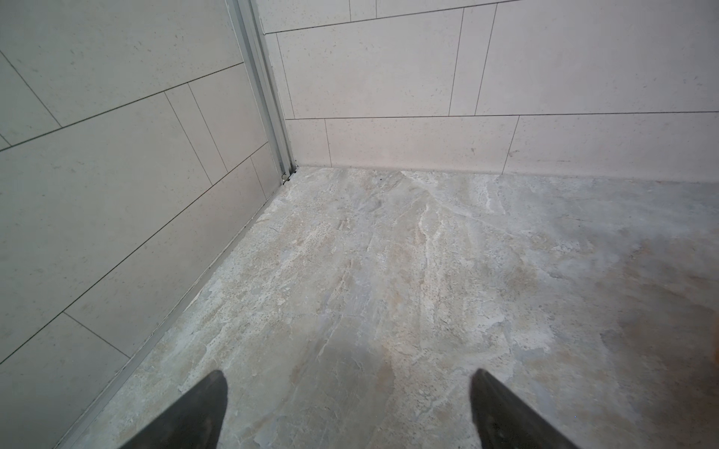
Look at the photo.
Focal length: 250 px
point (597, 376) ↔ point (644, 94) distance (mm): 348
nearest pick (point (443, 168), point (597, 376)): point (597, 376)
3D distance between point (453, 402) and point (69, 42) (mm): 427
point (245, 123) distance to camera (mm): 420
point (453, 402) camera range (mm): 185
range point (107, 83) to point (245, 123) (mm): 188
